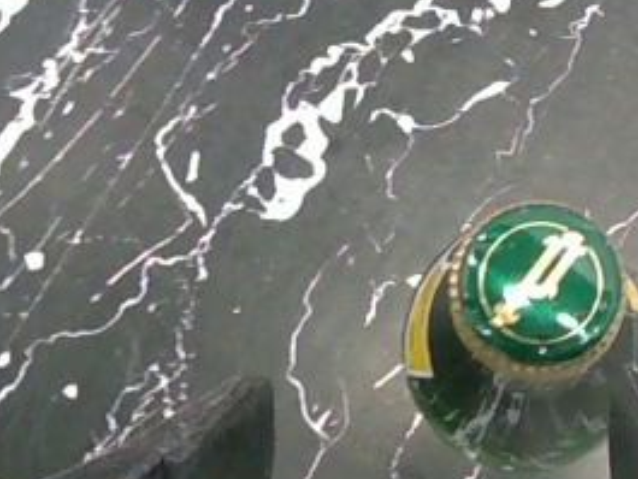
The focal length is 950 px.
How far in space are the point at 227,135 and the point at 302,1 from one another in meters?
0.06

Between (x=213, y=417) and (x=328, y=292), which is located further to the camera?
(x=328, y=292)

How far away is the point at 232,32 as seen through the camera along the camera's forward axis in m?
0.36

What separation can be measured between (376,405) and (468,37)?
0.448ft

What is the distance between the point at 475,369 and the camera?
188 mm

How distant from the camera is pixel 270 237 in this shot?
0.34m

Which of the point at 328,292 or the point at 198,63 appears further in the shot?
the point at 198,63

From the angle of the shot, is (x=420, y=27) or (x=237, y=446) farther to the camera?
(x=420, y=27)

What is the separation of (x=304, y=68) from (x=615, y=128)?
0.12 m

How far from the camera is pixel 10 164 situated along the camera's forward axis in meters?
0.37

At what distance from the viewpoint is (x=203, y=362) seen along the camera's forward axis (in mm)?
340

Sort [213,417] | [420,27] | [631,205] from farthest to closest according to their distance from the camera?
[420,27]
[631,205]
[213,417]

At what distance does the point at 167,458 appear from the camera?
0.10 metres

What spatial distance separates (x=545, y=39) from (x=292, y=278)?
0.411 ft

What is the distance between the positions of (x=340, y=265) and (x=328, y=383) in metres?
0.04

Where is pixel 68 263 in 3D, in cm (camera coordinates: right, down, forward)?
(-8.7, 0.9, 35.6)

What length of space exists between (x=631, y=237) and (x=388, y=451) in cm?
11.3

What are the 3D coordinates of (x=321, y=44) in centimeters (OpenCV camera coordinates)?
(0.2, -7.1, 35.5)

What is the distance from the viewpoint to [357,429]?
32.6 centimetres

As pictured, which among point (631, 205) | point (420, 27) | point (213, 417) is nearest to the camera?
point (213, 417)

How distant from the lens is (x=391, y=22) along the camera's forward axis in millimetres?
351

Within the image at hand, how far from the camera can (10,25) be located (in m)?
0.38

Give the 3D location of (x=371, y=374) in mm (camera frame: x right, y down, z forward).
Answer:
(19, 47, 328)
